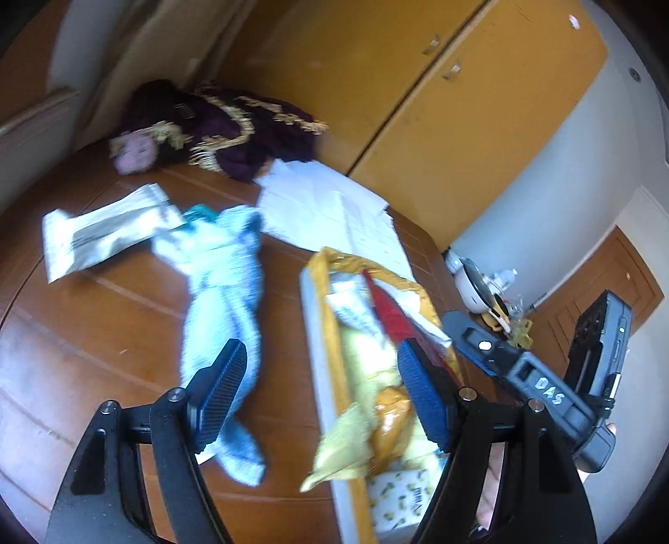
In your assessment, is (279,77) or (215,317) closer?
(215,317)

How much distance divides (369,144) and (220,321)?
1.821 feet

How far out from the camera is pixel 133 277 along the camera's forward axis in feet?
0.573

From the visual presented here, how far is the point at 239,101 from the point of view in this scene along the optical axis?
0.387m

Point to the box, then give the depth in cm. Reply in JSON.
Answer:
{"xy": [317, 355], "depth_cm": 22.3}

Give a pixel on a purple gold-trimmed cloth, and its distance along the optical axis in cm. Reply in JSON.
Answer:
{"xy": [234, 129], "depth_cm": 31.7}

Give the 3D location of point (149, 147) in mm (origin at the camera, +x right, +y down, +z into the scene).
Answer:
(-212, -157, 237)

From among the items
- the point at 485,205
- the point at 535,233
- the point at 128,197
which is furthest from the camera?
the point at 535,233

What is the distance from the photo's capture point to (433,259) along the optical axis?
587 millimetres

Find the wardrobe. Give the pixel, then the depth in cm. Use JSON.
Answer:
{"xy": [460, 125], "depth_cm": 48.5}

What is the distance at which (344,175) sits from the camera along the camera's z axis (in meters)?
0.618

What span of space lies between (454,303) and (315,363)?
15.80 inches

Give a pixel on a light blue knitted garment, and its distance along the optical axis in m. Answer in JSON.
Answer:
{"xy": [221, 301], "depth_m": 0.168}

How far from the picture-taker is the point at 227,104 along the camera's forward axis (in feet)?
1.126

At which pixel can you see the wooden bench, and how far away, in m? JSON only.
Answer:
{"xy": [104, 334], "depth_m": 0.135}

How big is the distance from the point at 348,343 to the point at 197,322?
12.8cm

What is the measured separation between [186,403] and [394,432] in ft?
0.501

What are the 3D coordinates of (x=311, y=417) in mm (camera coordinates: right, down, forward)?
(-8, 116, 188)

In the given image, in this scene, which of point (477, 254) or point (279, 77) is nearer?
point (279, 77)

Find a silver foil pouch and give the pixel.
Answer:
(100,234)

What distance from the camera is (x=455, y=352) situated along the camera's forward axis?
1.226 feet

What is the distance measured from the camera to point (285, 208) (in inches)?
14.41

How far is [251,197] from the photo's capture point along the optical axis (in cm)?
34.0
